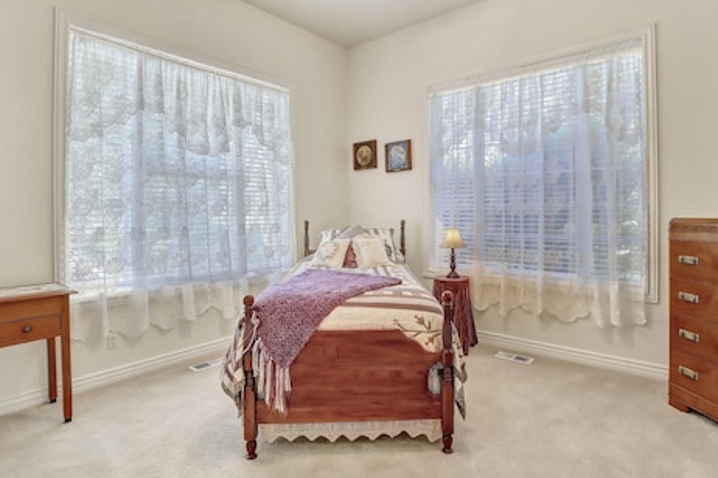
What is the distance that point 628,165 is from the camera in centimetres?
269

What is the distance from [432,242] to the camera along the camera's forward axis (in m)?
3.85

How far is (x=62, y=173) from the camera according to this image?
2.62 m

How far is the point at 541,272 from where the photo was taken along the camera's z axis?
311 centimetres

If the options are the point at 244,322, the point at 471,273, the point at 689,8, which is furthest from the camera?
the point at 471,273

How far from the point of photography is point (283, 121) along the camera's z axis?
3844mm

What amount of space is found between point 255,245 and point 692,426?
129 inches

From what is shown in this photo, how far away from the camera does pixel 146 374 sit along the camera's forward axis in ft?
10.1

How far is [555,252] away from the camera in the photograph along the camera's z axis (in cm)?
307

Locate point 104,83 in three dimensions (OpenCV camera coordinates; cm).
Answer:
(-170, -107, 275)

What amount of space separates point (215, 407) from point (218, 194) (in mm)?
1625

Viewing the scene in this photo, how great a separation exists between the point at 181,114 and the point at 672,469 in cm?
366

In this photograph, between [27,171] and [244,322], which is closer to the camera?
[244,322]

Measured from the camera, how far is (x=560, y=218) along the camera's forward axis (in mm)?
3016

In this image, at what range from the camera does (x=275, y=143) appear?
3.77 meters

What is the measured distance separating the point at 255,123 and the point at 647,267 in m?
3.34

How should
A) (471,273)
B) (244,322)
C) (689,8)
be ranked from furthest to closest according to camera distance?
(471,273)
(689,8)
(244,322)

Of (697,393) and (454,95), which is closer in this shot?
(697,393)

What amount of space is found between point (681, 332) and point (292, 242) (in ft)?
10.2

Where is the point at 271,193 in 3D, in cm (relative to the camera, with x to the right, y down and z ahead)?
(-80, -44, 376)

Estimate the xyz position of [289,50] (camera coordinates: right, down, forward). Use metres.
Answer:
(-0.67, -1.88, 3.87)

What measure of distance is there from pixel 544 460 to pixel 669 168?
81.8 inches

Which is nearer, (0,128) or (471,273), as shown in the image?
(0,128)
